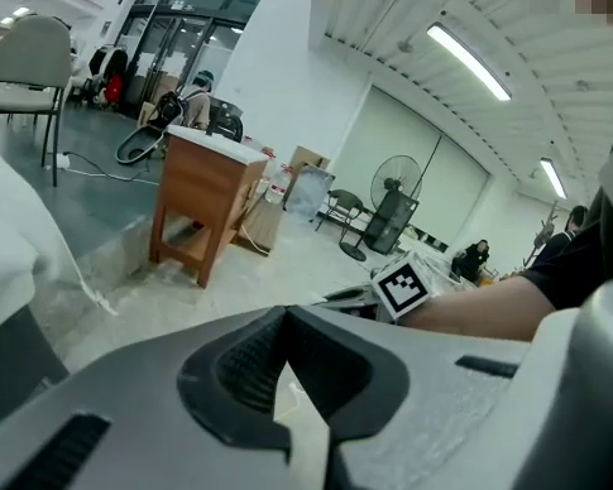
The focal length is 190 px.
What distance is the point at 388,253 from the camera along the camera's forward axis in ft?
10.925

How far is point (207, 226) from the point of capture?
2.730 ft

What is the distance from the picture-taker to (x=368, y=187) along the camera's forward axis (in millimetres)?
3419

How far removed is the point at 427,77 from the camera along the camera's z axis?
6.842 feet

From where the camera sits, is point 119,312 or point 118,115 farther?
point 118,115

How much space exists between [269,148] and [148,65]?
349.0 cm

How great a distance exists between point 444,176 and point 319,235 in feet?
10.233

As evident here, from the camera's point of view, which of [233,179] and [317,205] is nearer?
[233,179]

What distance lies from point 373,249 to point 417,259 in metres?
3.133

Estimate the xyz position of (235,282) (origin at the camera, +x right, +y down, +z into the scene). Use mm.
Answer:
(-453, 253, 1198)

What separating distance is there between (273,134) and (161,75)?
2928 mm

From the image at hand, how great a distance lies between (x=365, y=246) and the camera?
3223mm

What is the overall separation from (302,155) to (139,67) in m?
4.263

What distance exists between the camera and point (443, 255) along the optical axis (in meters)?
4.246

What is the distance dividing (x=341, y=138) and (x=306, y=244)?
6.664 ft

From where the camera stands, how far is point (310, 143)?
9.705 feet

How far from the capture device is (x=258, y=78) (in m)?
2.381

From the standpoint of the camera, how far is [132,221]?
703 mm

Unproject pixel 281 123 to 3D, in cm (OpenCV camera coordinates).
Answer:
(-38.9, -203.6, 276.6)

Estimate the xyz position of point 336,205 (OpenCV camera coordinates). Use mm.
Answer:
(492, -626, 3003)

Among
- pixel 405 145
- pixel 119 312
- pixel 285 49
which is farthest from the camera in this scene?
pixel 405 145

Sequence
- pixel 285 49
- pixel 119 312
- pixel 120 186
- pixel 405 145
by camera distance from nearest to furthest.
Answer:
pixel 119 312 → pixel 120 186 → pixel 285 49 → pixel 405 145

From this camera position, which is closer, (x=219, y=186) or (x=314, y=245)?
(x=219, y=186)
